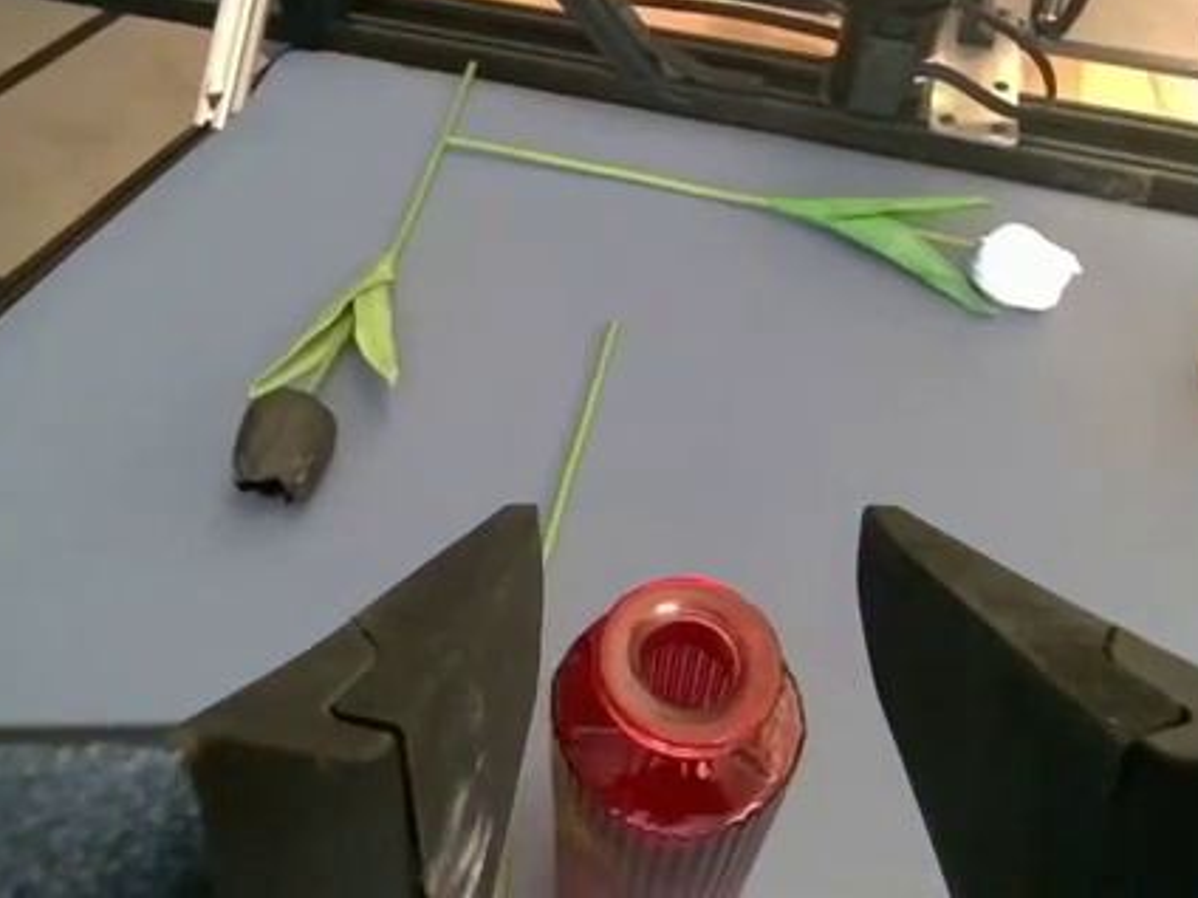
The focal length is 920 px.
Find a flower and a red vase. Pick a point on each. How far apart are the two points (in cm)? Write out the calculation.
Flower: pixel (1021, 266), depth ~ 43.1 cm
Red vase: pixel (676, 746), depth ~ 15.7 cm
Gap across the image ~ 21.8 cm
Depth gap = 43.1 - 15.7 = 27.4 cm
Distance = sqrt(gap across the image**2 + depth gap**2) = sqrt(21.8**2 + 27.4**2) = 35.0 cm
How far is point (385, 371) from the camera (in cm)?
37.2
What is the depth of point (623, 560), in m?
0.334
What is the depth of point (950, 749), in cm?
8.1
